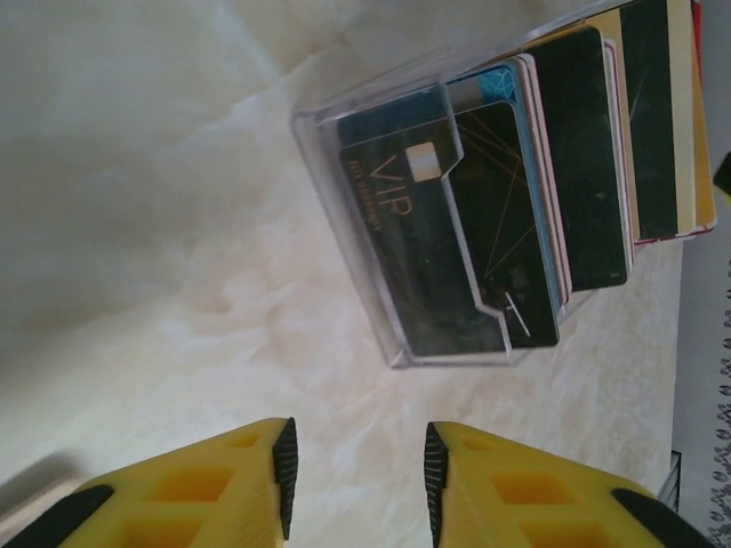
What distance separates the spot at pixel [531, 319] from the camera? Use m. 0.150 meters
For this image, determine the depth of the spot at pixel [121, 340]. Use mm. 114 millimeters
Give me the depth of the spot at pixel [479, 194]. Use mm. 135 millimeters
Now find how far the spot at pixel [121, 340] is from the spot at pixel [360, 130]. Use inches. 3.5 inches
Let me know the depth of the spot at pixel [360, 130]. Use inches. 5.5 inches
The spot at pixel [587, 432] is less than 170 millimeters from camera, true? No
